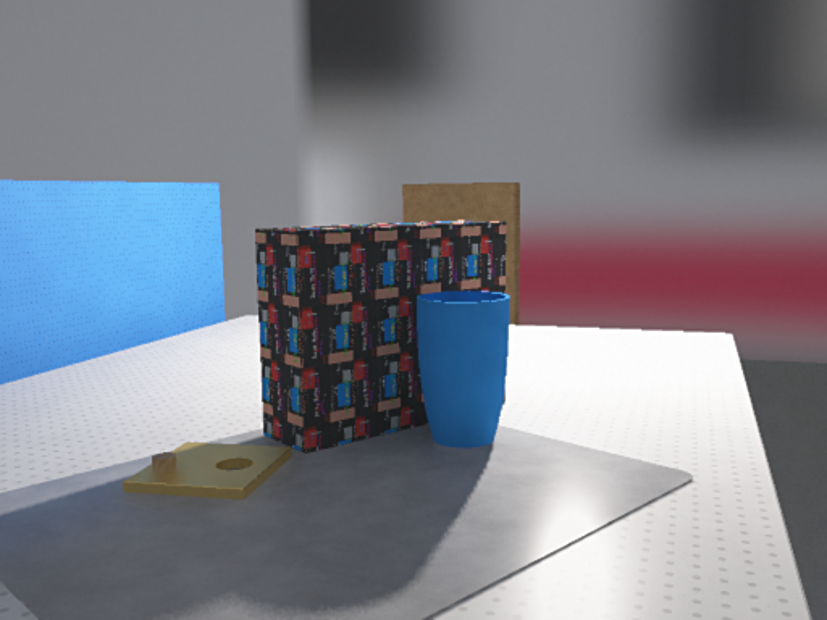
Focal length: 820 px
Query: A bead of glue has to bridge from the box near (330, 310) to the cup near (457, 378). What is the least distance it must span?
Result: Approx. 1.7 cm.
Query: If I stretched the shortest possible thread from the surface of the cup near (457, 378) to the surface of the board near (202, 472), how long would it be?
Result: Approx. 13.0 cm.
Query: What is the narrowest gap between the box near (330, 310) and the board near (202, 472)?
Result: Approx. 1.3 cm.
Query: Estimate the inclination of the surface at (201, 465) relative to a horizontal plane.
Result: Approx. 0 deg.
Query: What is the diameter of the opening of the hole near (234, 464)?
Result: Approx. 3.2 cm.
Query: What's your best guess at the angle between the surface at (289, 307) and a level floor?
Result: Approx. 90 deg.
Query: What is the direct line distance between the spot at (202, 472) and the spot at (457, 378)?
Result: Approx. 23.3 cm.
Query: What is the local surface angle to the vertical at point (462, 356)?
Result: Approx. 3 deg.
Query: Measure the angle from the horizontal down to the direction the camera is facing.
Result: Approx. 8 deg.
